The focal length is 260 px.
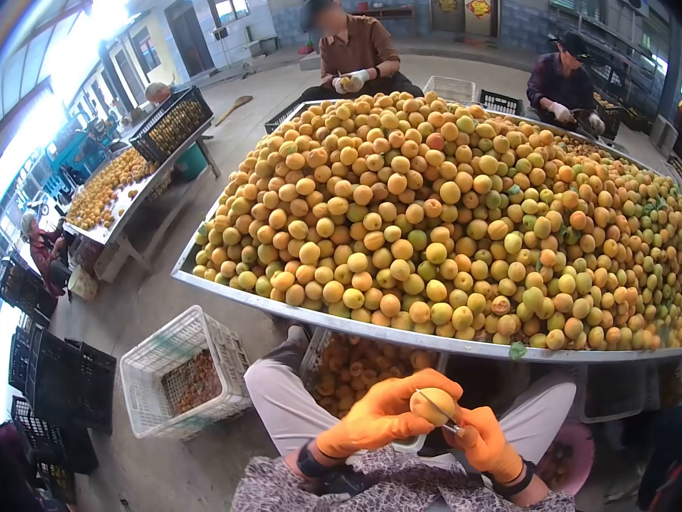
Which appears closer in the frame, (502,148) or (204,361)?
(502,148)

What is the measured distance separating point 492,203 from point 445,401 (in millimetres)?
474

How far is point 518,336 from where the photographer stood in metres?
0.442

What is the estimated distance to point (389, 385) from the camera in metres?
0.233

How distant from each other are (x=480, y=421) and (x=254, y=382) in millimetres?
437

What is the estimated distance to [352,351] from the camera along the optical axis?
0.718 m

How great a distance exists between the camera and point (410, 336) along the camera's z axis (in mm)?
455

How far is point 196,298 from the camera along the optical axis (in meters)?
1.090

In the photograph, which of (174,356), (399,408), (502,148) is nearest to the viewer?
(399,408)

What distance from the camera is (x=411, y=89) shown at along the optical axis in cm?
105.0

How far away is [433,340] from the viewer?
1.452ft

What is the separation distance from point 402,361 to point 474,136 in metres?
0.638

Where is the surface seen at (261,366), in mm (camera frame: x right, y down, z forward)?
(-176, 241, 518)

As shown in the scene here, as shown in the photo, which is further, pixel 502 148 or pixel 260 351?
pixel 260 351

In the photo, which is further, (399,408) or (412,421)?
(399,408)

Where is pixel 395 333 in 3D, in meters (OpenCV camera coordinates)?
(0.100, 0.144, 0.463)

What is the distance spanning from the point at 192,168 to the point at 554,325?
202.5cm

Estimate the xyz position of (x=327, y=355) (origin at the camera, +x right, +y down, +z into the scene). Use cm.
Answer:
(-4.1, 27.9, 69.4)

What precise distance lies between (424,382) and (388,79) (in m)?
1.430

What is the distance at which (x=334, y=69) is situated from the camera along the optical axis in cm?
123.5

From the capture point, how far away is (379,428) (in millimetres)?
208

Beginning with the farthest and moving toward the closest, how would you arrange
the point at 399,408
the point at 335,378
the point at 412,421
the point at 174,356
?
the point at 174,356 → the point at 335,378 → the point at 399,408 → the point at 412,421

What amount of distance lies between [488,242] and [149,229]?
1.839 m
